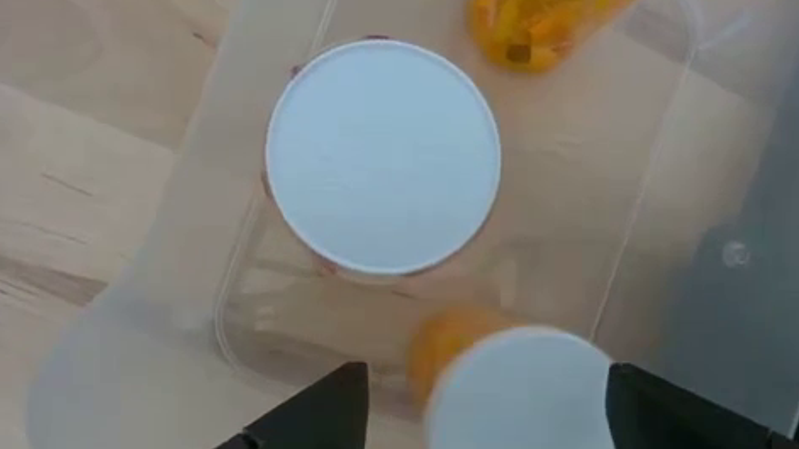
The white cap seen at (384,134) is roughly 1.7 inches across.
The distance from the camera to the white cap seen at (384,134) is 4.0 inches.
